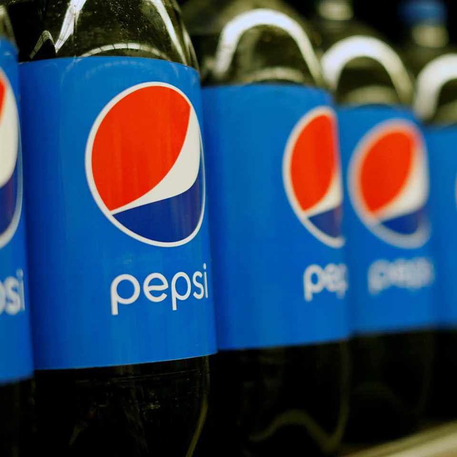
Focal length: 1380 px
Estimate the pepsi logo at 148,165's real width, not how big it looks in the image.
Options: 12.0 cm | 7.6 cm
7.6 cm
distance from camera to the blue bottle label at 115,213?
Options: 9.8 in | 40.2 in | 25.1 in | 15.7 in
25.1 in
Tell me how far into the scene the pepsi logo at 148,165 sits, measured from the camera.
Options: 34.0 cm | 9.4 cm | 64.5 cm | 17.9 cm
64.5 cm
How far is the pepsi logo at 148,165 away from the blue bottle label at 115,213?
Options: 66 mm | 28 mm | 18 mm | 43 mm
28 mm
